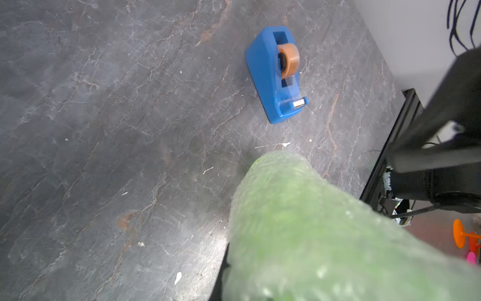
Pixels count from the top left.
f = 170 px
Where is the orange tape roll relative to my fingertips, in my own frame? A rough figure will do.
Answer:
Right by 65mm, up by 101mm and forward by 192mm.
